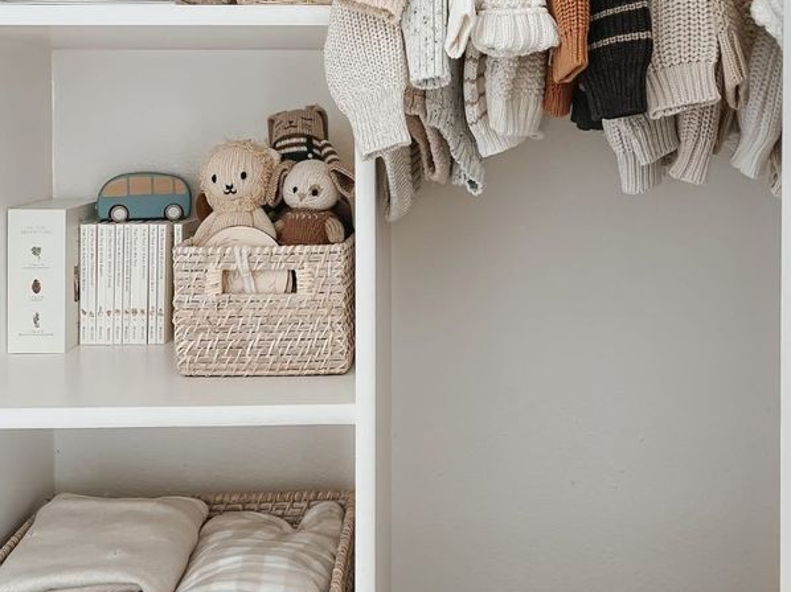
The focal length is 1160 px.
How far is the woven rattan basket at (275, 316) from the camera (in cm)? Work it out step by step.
Opposite edges: (173, 306), (355, 306)
True size ~ 21.9 cm
Apparent size = 355 - 173 = 182 px
Depth = focal length * true size / apparent size = 1160 * 21.9 / 182 = 139.6 cm
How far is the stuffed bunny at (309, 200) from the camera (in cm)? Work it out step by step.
Opposite edges: (323, 144), (323, 245)
True size ~ 12.9 cm
Apparent size = 245 - 144 = 101 px
Depth = focal length * true size / apparent size = 1160 * 12.9 / 101 = 148.2 cm
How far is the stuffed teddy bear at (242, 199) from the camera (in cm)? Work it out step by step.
Opposite edges: (236, 140), (236, 245)
True size ~ 13.3 cm
Apparent size = 245 - 140 = 105 px
Depth = focal length * true size / apparent size = 1160 * 13.3 / 105 = 146.9 cm
